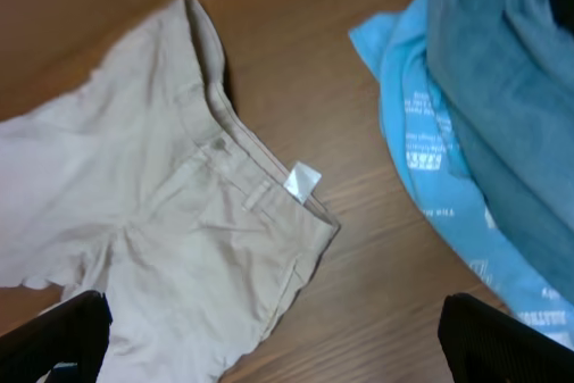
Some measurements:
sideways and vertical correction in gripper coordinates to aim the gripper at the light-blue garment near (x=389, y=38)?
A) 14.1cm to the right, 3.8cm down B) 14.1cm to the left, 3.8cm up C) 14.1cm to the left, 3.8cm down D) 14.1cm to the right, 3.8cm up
D
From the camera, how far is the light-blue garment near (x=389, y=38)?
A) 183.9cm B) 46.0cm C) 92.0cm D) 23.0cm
B
